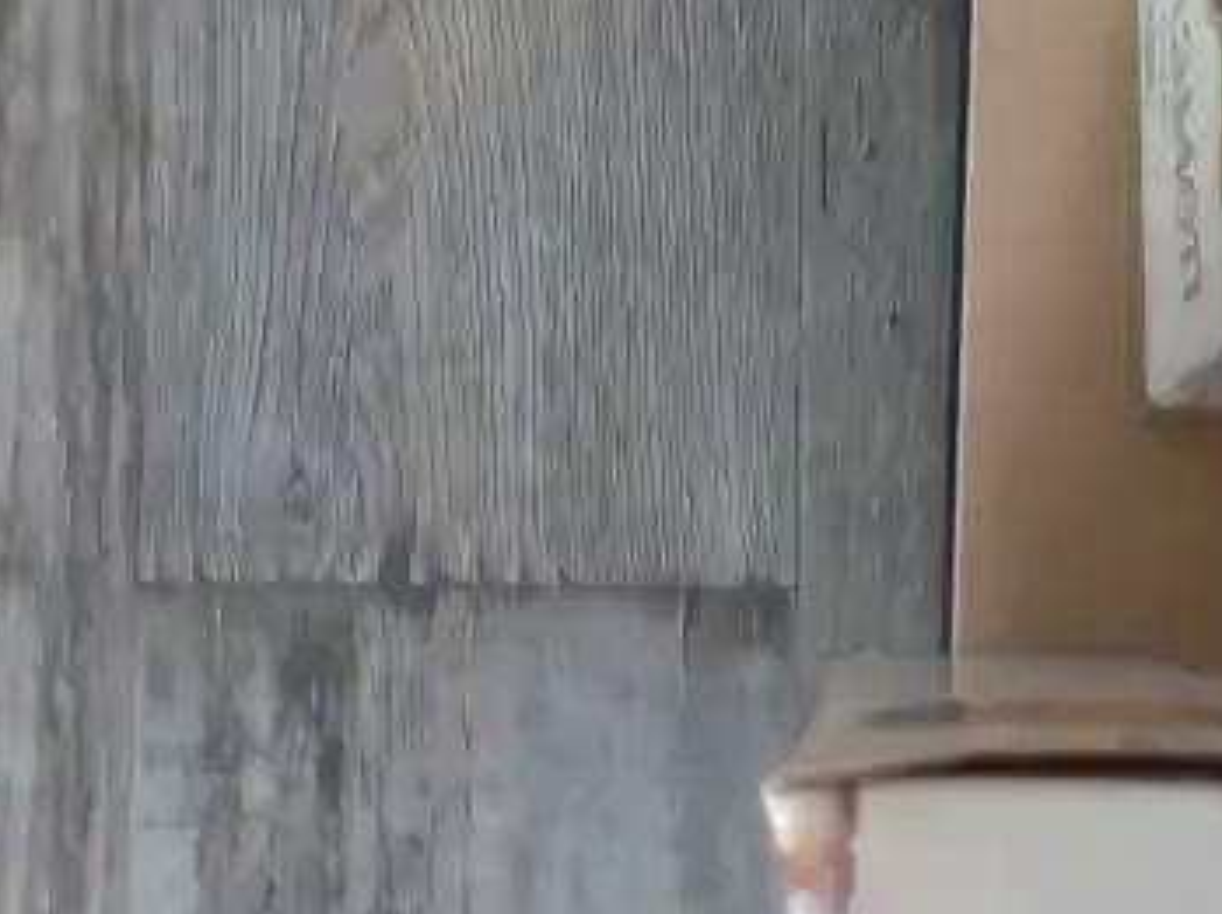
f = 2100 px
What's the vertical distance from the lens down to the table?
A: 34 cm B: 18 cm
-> A
